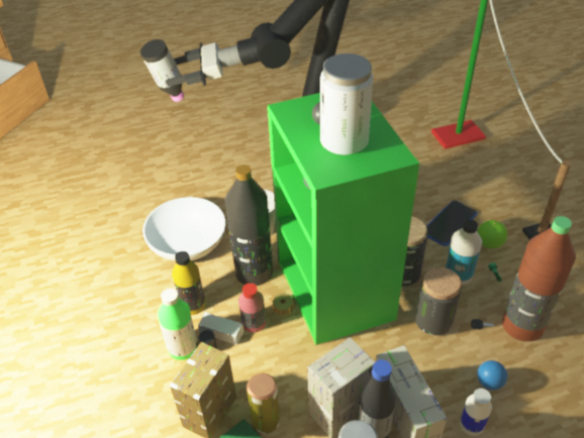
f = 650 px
What's the distance to the bottle at (x=162, y=67) from the camera position, in m? A rough figure will do. Answer in a sentence.
=> In this image, the depth of the bottle at (x=162, y=67) is roughly 1.4 meters.
Is point (x=392, y=363) more than 0.81 meters from where the picture was taken?
=> yep
I need to know which is nearer the camera, point (x=583, y=35) or the box at (x=204, y=391). Answer in a sentence.
=> In the depth comparison of point (x=583, y=35) and the box at (x=204, y=391), the closer one is the box at (x=204, y=391).
Measure the phone at (x=449, y=222) to the box at (x=204, y=391), straight line. Report lengths in m. A rough figure will do. Answer in a sentence.
=> The segment joining the phone at (x=449, y=222) and the box at (x=204, y=391) has a length of 0.8 meters.
